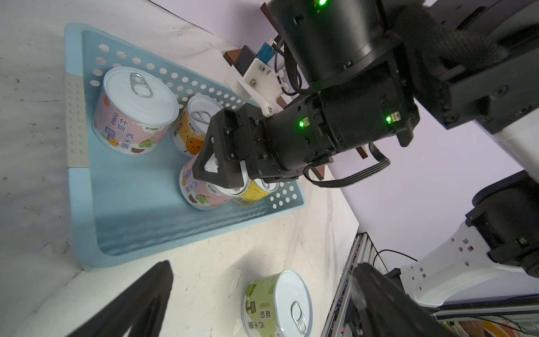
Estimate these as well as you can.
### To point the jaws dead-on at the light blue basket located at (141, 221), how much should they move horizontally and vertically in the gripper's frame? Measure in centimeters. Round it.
14 cm to the left, 6 cm down

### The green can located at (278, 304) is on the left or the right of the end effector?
right

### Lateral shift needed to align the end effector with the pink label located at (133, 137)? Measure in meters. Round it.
0.15 m to the left

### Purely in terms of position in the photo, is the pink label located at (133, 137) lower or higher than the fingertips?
higher

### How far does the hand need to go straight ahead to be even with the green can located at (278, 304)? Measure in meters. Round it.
0.07 m

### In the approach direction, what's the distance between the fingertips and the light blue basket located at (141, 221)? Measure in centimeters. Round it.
10 cm

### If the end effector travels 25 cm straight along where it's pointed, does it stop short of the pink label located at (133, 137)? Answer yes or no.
no

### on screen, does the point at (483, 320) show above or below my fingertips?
below

